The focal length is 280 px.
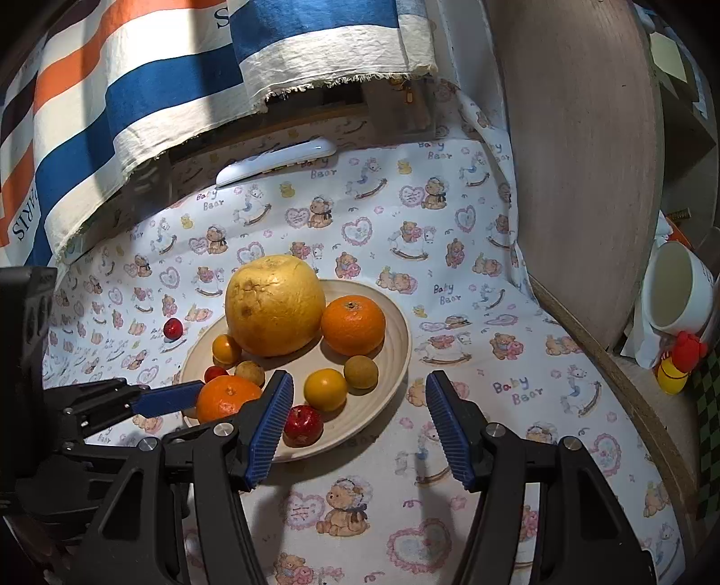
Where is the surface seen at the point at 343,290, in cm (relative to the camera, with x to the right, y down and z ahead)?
(-1.6, -1.2, 26.9)

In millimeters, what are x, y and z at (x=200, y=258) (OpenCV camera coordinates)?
(-200, -57, 302)

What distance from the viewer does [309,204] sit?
0.286 metres

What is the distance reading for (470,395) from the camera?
7.14 inches

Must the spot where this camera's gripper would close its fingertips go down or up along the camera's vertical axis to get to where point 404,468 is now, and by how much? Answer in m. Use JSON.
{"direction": "down", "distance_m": 0.060}

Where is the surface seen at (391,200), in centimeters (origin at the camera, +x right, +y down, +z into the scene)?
(3.5, -11.5, 29.2)

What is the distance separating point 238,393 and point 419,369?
0.444 feet

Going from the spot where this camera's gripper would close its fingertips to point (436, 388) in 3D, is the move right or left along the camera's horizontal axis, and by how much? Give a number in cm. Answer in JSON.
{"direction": "right", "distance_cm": 2.9}

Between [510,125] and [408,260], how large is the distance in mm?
208

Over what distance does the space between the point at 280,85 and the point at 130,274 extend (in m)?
0.325

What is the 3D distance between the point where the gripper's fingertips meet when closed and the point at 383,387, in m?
0.057

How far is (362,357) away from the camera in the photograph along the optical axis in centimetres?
18.8

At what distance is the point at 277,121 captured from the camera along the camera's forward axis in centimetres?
34.6

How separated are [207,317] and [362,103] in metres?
0.381

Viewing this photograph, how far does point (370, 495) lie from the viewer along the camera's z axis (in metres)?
0.128

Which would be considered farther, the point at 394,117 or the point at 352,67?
the point at 394,117

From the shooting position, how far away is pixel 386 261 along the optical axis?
0.310m

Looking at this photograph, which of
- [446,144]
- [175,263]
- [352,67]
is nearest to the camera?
[352,67]

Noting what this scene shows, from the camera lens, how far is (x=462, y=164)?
26.9cm

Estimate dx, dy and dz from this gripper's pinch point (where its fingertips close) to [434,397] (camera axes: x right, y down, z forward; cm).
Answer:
(2.8, 0.1, -2.6)

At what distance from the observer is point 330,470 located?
0.473ft

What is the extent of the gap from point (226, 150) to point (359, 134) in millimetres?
206

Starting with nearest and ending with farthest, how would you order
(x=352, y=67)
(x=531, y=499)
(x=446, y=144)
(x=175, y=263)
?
(x=531, y=499), (x=352, y=67), (x=446, y=144), (x=175, y=263)

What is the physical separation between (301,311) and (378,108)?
0.252m

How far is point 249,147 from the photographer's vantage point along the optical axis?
0.344m

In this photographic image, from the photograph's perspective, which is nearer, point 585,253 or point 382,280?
point 585,253

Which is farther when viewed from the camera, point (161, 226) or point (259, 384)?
point (161, 226)
